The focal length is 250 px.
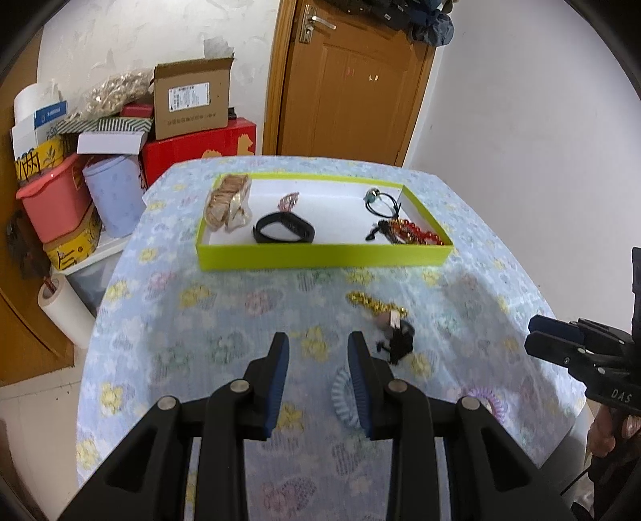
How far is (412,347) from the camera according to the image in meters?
0.18

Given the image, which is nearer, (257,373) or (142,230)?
(257,373)

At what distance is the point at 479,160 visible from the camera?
0.99 meters

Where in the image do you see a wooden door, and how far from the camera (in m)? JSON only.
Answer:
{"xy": [353, 80], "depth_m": 0.839}

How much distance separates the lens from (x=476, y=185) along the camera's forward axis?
1059mm

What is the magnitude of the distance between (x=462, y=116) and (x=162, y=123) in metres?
1.40

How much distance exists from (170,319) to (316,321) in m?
0.12

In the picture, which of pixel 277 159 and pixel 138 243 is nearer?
pixel 138 243

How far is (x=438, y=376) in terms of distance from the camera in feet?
0.58

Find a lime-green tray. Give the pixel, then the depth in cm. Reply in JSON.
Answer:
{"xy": [321, 255], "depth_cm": 22.9}

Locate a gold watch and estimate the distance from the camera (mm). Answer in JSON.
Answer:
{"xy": [226, 202], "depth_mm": 227}

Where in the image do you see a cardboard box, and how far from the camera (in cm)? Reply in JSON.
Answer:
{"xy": [192, 102], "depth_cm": 54.0}

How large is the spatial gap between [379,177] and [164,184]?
39.0 cm

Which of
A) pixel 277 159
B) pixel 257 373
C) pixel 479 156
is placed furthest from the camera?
pixel 479 156

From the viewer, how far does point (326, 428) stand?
5.57 inches

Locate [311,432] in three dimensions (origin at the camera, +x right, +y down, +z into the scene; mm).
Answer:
(-3, 104, 139)

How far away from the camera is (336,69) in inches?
30.02

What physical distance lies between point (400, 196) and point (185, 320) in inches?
13.47

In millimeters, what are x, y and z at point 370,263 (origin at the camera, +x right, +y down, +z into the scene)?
(56, -12, 252)

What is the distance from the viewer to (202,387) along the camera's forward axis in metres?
0.15

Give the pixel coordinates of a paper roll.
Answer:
(66,309)

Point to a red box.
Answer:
[200, 154]

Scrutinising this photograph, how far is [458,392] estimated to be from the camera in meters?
0.17
